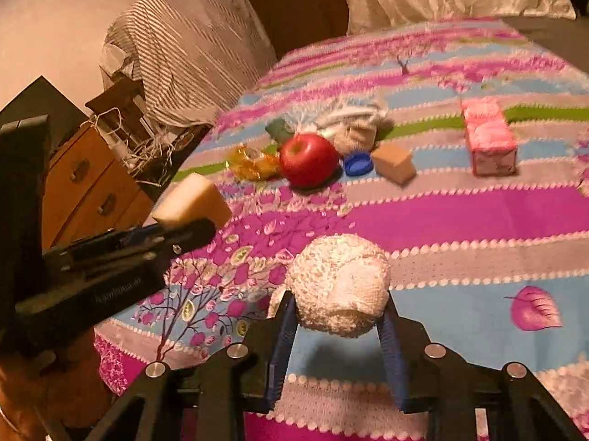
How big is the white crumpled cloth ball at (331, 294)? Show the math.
Actual size ≈ 4.5 cm
Edge pixels: (318, 330), (353, 234)
Apparent size = √((353 - 318)² + (330 - 234)²) = 102 px
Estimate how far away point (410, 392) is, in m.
0.065
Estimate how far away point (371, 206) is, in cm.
31.2
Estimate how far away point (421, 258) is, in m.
0.241
